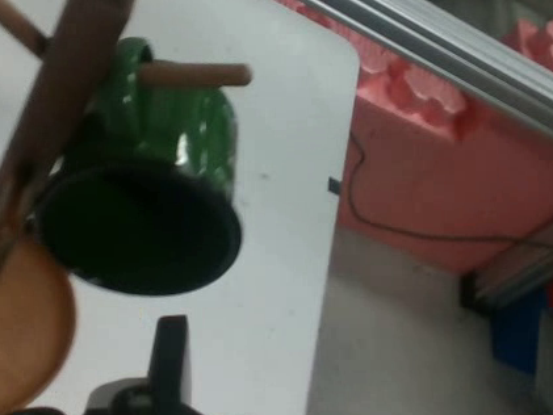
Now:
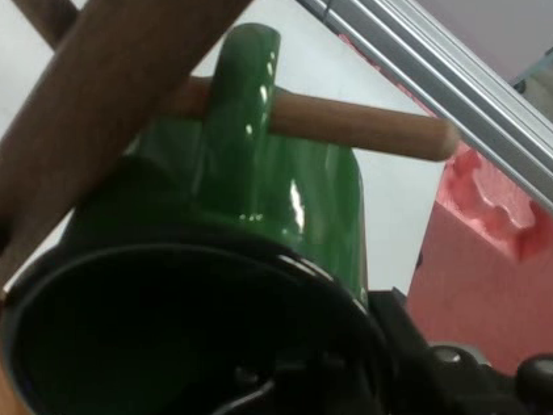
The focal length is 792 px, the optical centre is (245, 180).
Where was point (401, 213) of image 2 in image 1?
[327, 119]
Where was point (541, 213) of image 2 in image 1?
[469, 97]
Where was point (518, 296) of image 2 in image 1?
[467, 171]
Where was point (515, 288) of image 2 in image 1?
[463, 165]
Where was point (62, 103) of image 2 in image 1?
[51, 88]
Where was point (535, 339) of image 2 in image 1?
[491, 205]
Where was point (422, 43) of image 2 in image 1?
out of view
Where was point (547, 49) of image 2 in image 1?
out of view
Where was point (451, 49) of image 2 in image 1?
out of view
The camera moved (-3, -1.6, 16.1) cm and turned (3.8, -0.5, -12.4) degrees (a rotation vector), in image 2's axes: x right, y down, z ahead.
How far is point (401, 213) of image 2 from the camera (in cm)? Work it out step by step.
In image 1: (327, 119)
Lens distortion: small
With the camera's turn undone = (327, 119) rotated by (-3.8, 0.5, 12.4) degrees = (339, 191)
Disparity in x = 339 - 401 = -62 px
Pixels from centre = 339 - 245 = 94 px
Depth = (focal length × move right - pixels from centre × move ahead) / disparity = (792 × (-3) - 94 × 16.1) / (-62) = (-2376 - 1513.4) / (-62) = -3889.4 / (-62) = 62.7 cm
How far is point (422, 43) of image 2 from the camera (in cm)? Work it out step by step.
In image 1: out of view, so can't triangulate
Estimated depth ≈ 89.6 cm
